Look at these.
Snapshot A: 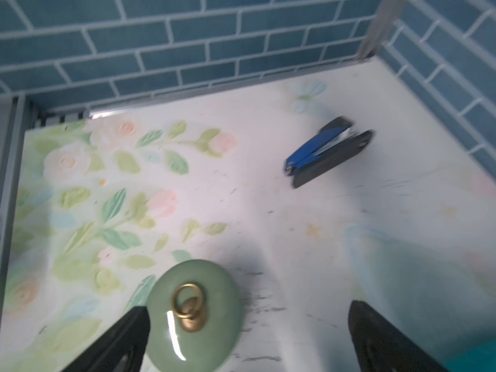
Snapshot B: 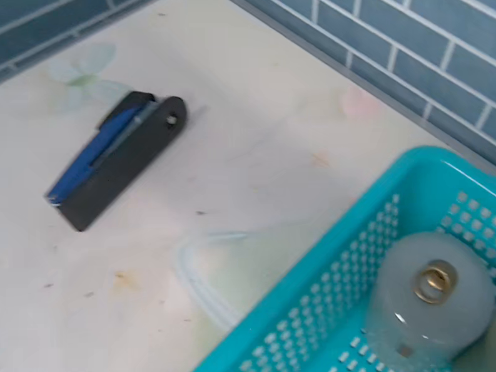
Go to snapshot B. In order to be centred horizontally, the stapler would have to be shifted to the right.
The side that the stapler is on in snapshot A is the right.
